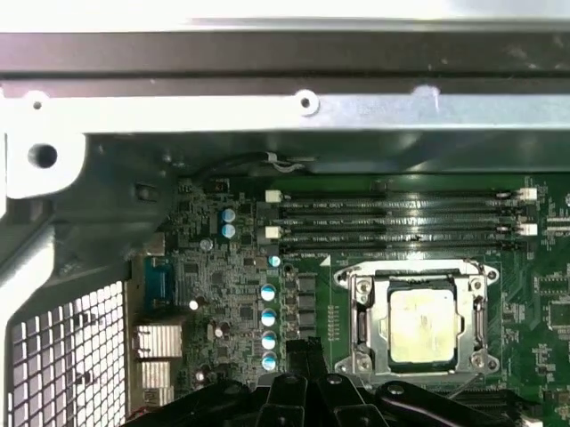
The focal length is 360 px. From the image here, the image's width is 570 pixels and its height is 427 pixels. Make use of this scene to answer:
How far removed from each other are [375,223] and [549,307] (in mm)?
123

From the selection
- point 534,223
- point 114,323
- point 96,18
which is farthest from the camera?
point 534,223

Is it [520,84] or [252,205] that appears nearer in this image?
[520,84]

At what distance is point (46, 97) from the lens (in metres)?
0.065

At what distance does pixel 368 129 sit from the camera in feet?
0.221

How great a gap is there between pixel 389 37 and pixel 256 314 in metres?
0.180

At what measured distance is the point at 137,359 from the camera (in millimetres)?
184

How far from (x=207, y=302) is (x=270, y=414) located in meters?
0.133

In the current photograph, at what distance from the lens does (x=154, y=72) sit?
6.5 cm

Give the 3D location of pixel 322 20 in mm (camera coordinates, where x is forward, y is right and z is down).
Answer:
(65, 7, -37)

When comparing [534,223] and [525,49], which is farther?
[534,223]

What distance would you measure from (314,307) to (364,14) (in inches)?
6.85

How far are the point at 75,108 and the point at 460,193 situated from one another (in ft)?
0.693

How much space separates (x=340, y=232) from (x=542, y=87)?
0.153 meters

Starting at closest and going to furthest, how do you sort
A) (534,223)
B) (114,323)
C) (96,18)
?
(96,18) < (114,323) < (534,223)

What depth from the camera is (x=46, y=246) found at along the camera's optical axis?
0.262ft

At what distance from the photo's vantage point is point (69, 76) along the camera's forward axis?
6.5 centimetres

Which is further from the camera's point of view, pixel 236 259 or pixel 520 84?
pixel 236 259

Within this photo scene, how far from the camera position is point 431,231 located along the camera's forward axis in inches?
8.49

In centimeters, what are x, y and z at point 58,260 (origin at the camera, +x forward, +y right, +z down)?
(8.3, -5.3, 1.0)

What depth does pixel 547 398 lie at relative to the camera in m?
0.219

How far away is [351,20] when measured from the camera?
65mm

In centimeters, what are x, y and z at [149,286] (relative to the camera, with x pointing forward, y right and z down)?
(20.2, -7.7, 4.0)
